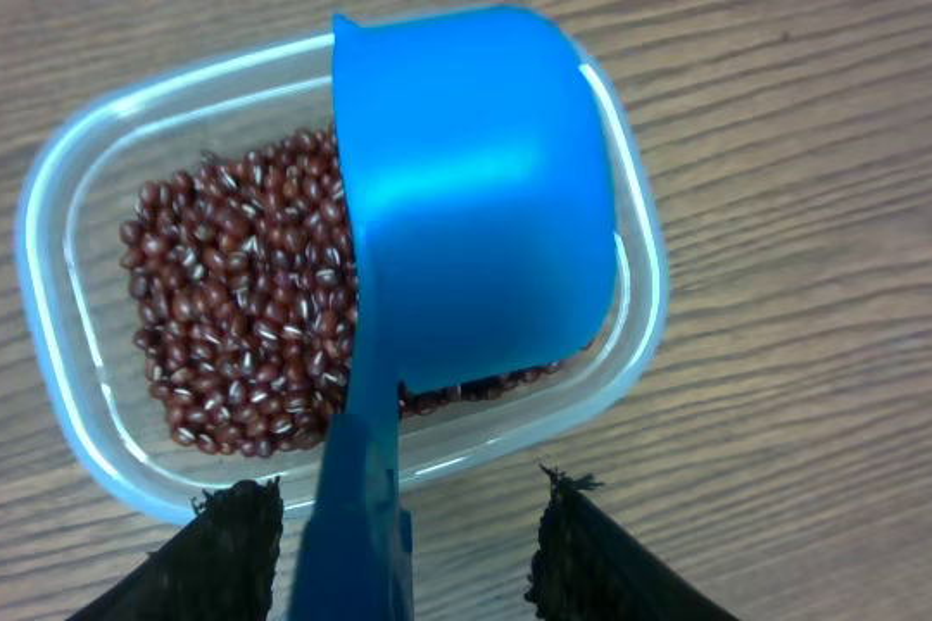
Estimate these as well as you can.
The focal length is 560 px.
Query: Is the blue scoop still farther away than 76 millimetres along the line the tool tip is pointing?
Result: no
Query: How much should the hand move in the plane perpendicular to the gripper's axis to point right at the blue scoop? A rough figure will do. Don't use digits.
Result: right: ten millimetres, then up: fifty-seven millimetres
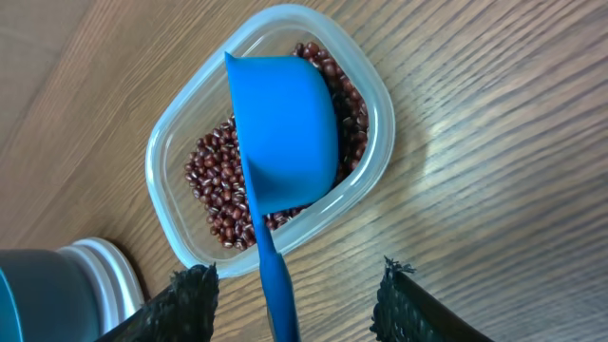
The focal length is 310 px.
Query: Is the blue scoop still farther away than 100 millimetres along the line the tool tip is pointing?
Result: no
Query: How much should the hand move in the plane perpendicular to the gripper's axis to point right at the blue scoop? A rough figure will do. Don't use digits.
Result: left: nine millimetres, then up: forty-two millimetres
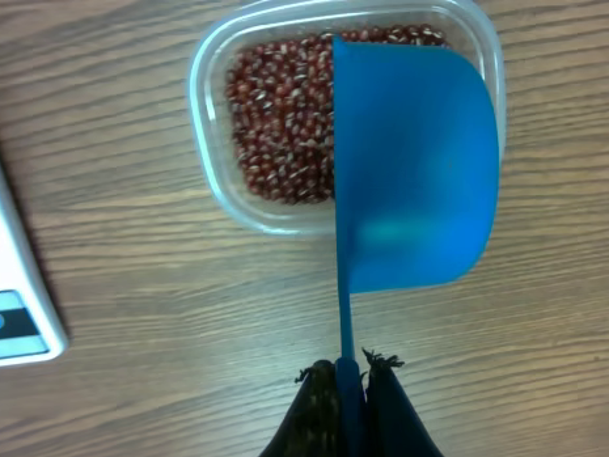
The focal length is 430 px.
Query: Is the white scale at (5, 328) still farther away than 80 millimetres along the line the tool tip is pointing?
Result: yes
